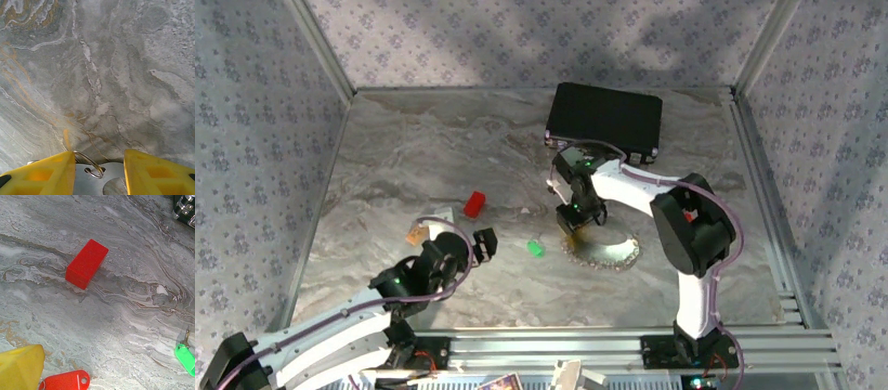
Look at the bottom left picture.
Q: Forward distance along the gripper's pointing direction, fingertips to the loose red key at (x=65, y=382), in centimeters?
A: 3.4 centimeters.
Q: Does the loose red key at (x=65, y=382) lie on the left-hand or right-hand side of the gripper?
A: Should be left.
